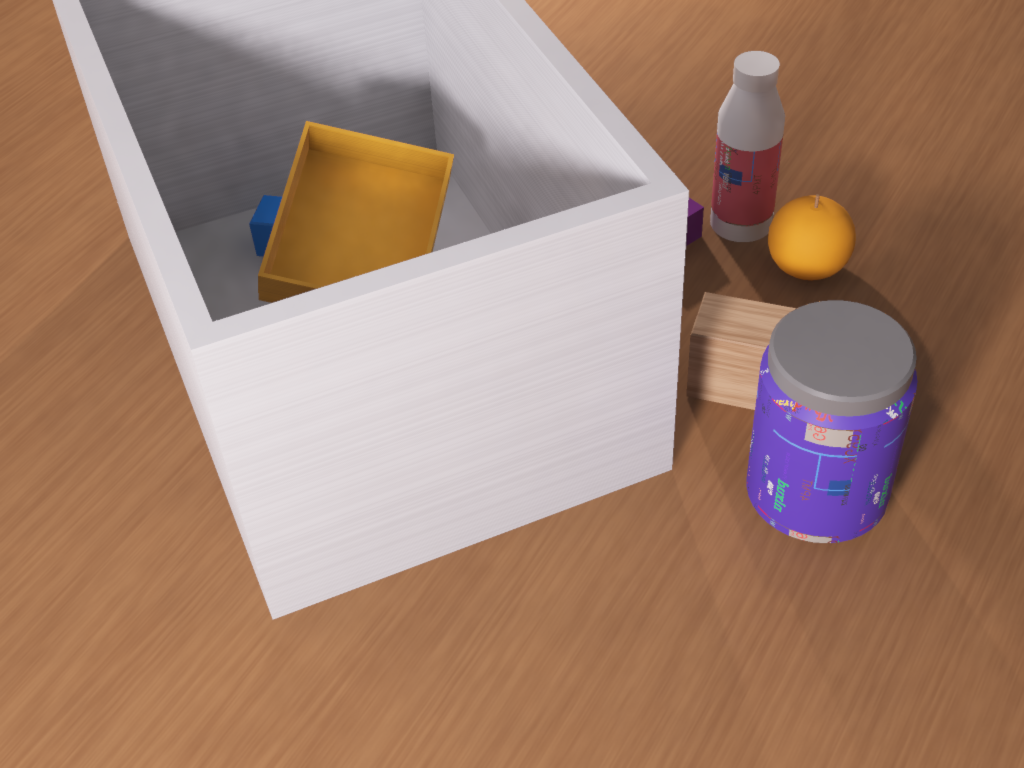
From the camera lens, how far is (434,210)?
893mm

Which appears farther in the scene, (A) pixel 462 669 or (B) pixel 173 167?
(B) pixel 173 167

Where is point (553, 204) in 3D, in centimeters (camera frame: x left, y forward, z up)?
(-2.6, 85.9, 11.3)

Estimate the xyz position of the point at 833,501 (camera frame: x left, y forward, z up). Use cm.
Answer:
(-18.2, 77.5, -6.7)

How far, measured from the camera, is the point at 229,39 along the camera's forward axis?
946 mm

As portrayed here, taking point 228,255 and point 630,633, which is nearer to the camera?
point 630,633

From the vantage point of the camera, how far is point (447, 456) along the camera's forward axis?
75.8 centimetres

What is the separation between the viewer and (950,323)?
0.933 m

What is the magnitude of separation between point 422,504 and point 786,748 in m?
0.238

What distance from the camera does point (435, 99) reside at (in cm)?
103.8

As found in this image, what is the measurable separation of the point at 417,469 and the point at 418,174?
0.239 meters

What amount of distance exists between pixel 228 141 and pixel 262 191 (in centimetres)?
5.4

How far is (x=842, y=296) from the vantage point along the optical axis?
3.136 ft

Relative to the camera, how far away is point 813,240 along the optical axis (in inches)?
36.58

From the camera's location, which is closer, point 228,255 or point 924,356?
point 924,356

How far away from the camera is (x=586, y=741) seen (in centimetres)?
72.8

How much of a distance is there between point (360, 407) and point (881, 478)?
0.298 metres
